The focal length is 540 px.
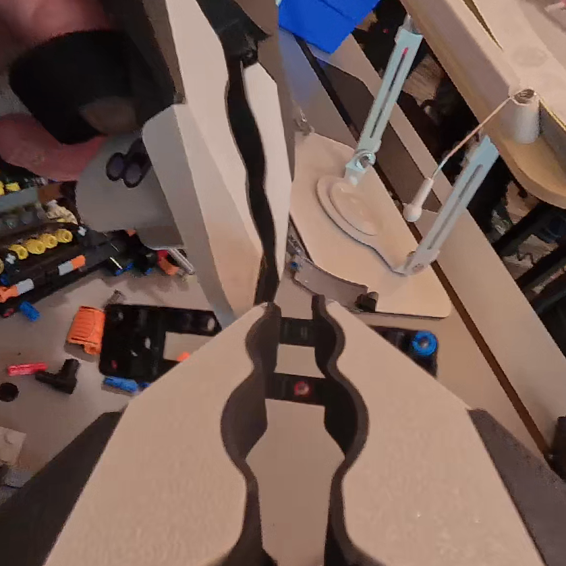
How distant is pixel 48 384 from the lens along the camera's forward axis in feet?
0.786

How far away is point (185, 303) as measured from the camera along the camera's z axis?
0.322 meters

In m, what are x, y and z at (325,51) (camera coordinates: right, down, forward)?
(0.058, -0.302, 0.783)

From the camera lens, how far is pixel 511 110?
1.090ft

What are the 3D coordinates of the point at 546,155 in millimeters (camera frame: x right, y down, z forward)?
(154, -71, 328)

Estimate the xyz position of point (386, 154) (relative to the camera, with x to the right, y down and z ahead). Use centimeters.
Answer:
(12.4, -14.6, 67.2)

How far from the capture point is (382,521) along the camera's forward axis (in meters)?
0.070

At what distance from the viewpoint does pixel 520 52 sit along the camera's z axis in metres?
0.355

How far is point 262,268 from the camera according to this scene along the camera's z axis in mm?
161

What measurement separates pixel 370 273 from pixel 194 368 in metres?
0.370

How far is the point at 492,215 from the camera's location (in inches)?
92.40

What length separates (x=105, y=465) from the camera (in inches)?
3.17

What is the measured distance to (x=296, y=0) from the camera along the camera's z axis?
70.6 centimetres
